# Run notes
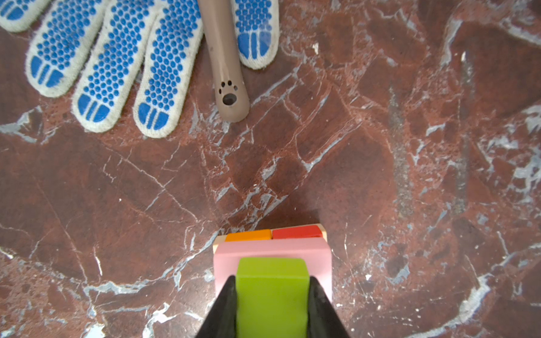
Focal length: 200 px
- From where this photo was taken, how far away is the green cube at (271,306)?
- That's 81 millimetres.
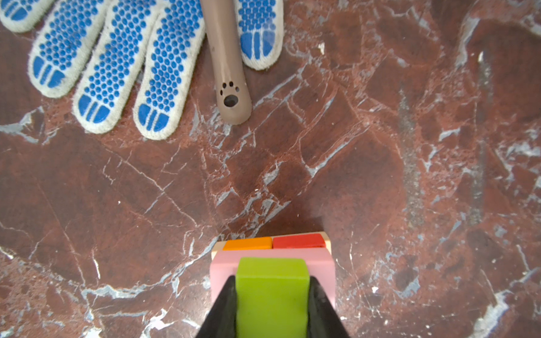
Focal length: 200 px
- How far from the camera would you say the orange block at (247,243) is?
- I'd say 119 millimetres.
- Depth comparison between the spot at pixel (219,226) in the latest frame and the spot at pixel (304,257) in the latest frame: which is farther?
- The spot at pixel (219,226) in the latest frame is the farther one.
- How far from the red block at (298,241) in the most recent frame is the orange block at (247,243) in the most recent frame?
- Around 30 millimetres.
